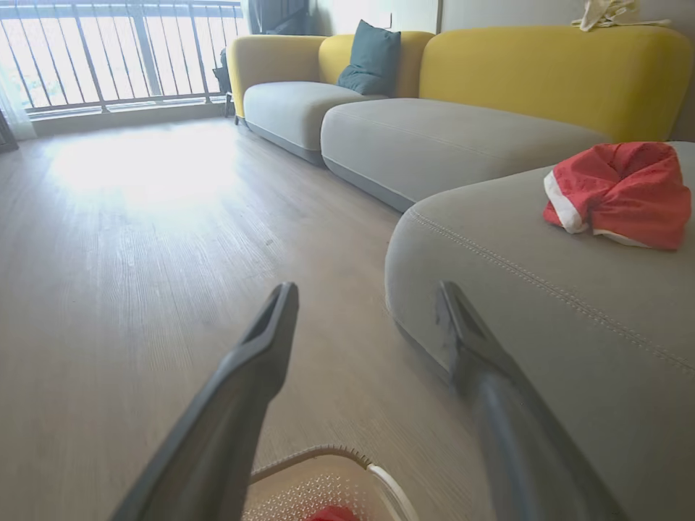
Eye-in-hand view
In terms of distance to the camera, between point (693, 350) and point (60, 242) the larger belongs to point (60, 242).
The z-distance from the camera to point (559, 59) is 1.2 meters.
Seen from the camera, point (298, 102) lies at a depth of 1.8 meters.
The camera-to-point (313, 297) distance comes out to 1.0 meters.
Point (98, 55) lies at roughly 2.7 meters from the camera.
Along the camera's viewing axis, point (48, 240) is 1.3 meters out.
